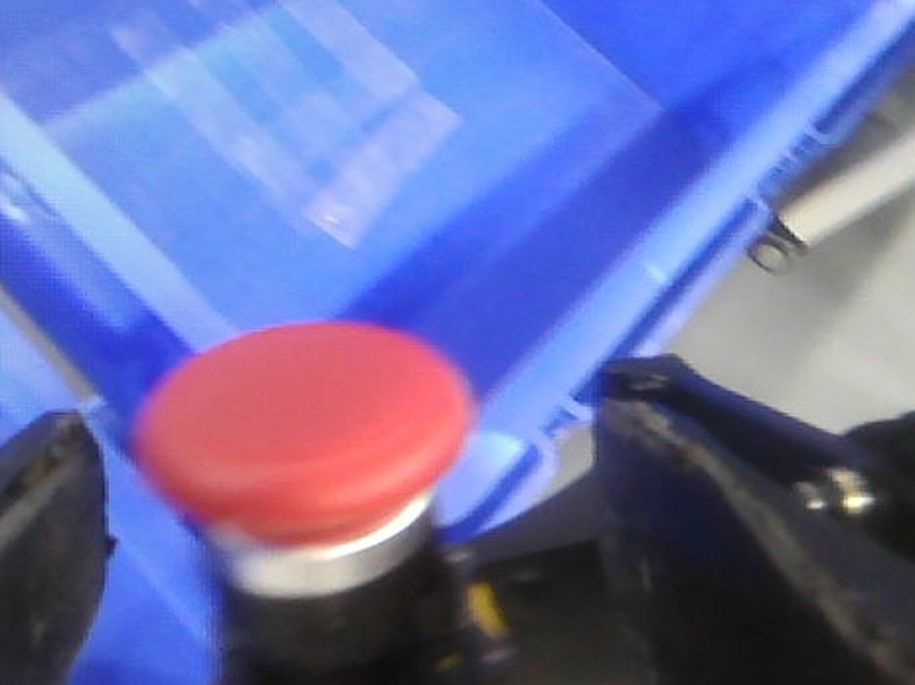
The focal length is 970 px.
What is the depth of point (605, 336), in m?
0.334
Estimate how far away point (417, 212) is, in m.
0.545
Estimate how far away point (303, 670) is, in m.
0.131
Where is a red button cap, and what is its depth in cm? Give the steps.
Location: (295, 435)
Edges: (135, 433), (467, 433)
Apparent span = 467 - 135 = 332 px
Real span: about 4.4 cm
Distance = focal length * real span / apparent span = 970 * 4.4 / 332 = 12.9 cm
